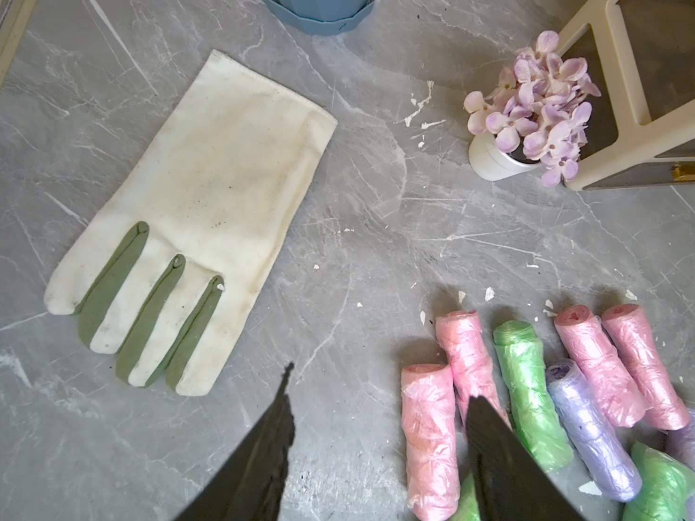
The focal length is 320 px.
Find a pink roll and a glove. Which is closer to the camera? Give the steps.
Pink roll: pixel (622, 401), depth ≈ 28.0 cm
Glove: pixel (164, 268), depth ≈ 24.7 cm
Depths: 24.7 < 28.0
Closer to the camera: glove
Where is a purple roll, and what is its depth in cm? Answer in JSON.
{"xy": [590, 430], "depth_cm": 27.1}
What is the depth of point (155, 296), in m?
0.24
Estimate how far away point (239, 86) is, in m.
0.29
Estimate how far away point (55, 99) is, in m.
0.27
